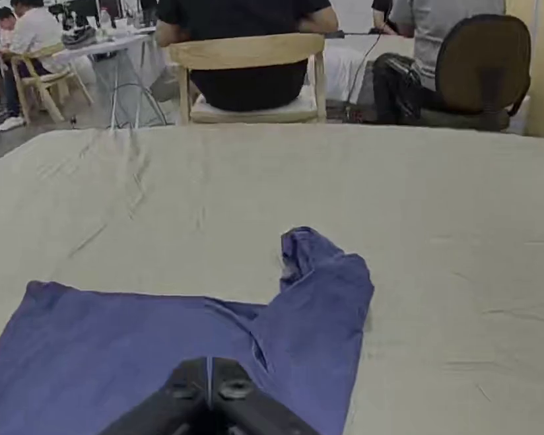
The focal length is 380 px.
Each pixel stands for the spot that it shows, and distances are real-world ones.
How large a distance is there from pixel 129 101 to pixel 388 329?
6.303 feet

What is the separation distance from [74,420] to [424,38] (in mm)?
1542

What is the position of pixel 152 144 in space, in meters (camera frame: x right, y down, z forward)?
(-0.309, -0.190, 0.931)

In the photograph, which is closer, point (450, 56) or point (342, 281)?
point (342, 281)

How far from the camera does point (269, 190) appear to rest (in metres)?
0.711

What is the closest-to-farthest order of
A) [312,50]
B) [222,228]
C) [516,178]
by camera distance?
[222,228] → [516,178] → [312,50]

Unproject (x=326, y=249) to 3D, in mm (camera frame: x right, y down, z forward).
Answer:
(71, 42, 483)

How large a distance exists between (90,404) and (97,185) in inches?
21.12

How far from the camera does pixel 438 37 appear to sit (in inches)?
48.26

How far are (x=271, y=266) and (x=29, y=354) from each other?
1.157ft

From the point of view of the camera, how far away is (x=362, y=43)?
2.187 meters

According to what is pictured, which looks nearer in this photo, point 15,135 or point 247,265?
point 247,265

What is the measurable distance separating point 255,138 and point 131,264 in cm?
50.7

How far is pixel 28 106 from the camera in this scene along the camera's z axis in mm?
2851

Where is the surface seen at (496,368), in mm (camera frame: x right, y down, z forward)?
(264, 172, 367)

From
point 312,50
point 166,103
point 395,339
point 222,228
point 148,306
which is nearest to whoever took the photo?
point 395,339

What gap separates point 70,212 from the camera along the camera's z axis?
0.667m

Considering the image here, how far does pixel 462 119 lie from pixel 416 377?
1.233 meters

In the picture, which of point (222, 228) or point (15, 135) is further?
point (15, 135)

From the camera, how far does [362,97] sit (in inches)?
73.82

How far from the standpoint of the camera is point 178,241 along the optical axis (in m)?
0.587

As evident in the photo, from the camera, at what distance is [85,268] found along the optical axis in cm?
53.1

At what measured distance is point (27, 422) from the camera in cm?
31.2
